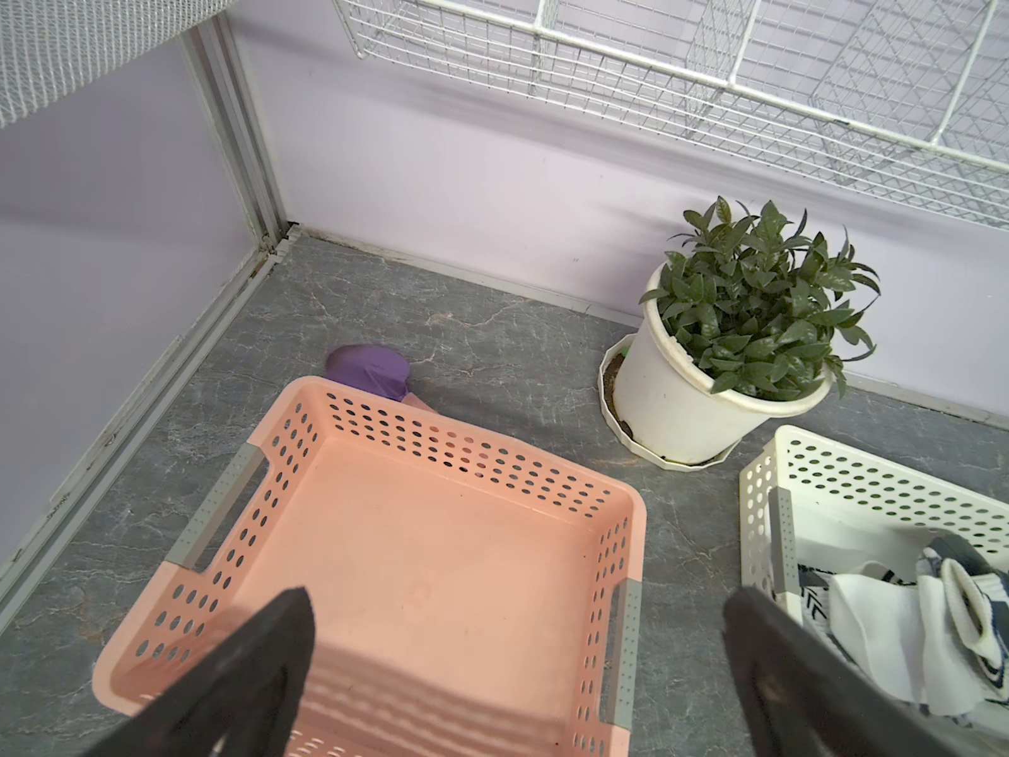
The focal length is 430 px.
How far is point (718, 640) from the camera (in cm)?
36.6
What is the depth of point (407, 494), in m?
0.387
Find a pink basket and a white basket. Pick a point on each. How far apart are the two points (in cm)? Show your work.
Pink basket: at (460, 547), depth ≈ 36.9 cm
White basket: at (868, 508), depth ≈ 43.6 cm
Gap in the image plane ≈ 41.1 cm
Depth gap = 43.6 − 36.9 = 6.7 cm
Distance = √(gap in the image plane² + depth gap²) = √(41.1² + 6.7²) = 41.6 cm
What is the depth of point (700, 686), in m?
0.345
